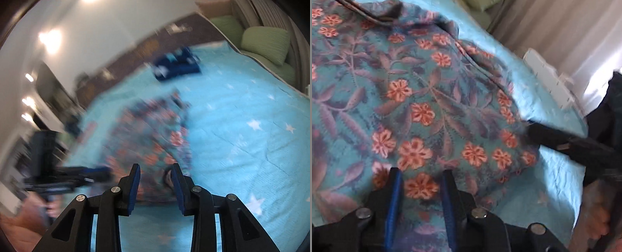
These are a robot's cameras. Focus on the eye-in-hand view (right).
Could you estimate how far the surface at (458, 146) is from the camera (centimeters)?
roughly 13.4 cm
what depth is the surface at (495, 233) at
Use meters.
roughly 0.069 m
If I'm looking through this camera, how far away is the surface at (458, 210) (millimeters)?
roughly 83 mm
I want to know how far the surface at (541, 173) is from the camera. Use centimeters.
roughly 22.8 cm
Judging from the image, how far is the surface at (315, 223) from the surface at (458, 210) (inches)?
roughly 3.5 in
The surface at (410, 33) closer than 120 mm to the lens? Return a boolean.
false
